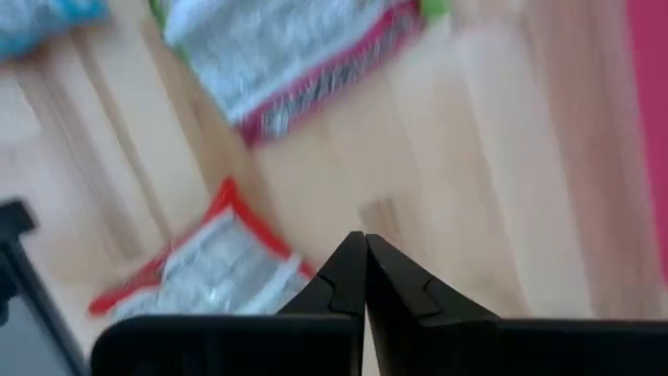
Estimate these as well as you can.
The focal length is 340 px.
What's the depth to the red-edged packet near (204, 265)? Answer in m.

Approximately 0.200 m

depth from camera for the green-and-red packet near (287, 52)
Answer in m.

Approximately 0.176 m

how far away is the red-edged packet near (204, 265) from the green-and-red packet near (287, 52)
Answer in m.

Approximately 0.130 m

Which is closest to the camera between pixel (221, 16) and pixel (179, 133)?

Pixel (221, 16)

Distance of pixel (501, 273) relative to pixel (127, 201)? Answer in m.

Approximately 0.258 m

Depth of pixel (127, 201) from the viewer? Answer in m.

Approximately 0.228 m

